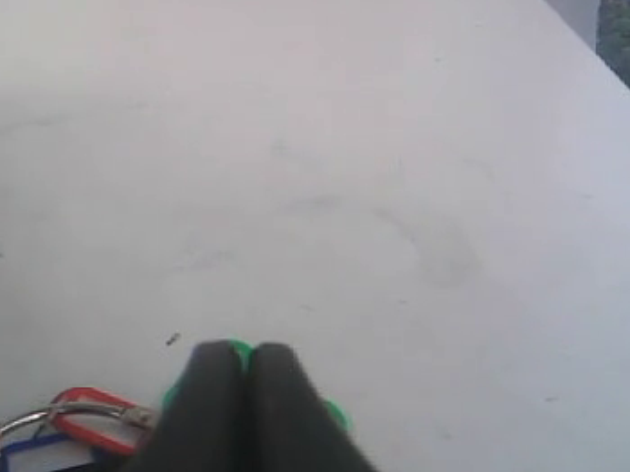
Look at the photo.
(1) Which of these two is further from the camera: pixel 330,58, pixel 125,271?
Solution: Pixel 330,58.
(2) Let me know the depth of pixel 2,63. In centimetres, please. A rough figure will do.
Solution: Maybe 57 centimeters.
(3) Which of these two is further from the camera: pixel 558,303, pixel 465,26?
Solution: The farther one is pixel 465,26.
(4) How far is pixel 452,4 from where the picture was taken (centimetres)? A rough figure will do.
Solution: It's 64 centimeters away.
